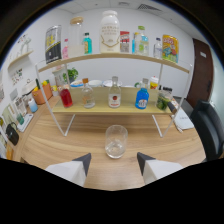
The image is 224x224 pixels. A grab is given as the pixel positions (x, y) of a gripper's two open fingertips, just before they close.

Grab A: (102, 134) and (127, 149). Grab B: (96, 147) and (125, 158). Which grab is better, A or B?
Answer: A

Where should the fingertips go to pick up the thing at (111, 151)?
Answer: [[102, 137], [130, 139]]

